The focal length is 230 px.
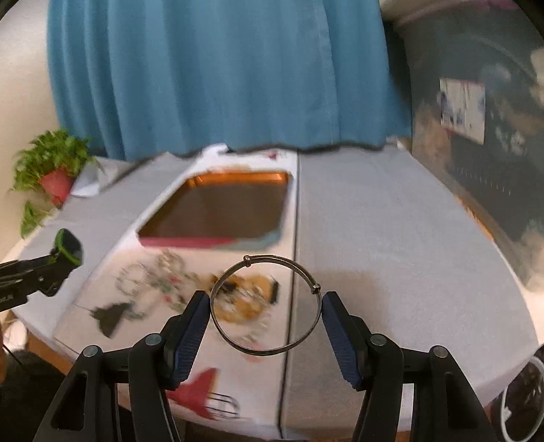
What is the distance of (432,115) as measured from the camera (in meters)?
0.417

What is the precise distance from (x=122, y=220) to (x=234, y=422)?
45.0 centimetres

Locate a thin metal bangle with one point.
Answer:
[264, 304]

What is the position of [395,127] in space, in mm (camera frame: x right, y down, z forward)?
(389, -299, 600)

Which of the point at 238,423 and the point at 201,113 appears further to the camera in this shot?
the point at 201,113

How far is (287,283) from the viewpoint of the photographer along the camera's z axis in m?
0.251

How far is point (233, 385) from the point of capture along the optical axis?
0.155m

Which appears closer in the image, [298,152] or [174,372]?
[174,372]

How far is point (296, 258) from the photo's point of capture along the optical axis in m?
0.283

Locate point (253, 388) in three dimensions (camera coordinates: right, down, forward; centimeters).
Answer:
(-1.5, 14.0, 15.2)

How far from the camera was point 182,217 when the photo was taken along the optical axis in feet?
1.303

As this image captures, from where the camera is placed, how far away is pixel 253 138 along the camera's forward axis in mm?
628

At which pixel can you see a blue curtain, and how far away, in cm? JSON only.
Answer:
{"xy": [208, 66], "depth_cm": 55.9}

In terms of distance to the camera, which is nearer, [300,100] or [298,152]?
[300,100]

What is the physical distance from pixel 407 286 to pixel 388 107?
0.517 meters

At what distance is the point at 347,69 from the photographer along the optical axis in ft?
1.614

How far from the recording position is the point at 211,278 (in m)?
0.261

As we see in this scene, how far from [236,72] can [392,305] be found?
62.3cm

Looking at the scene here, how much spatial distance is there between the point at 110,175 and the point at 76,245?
61.4 cm

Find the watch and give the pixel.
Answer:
(66,249)
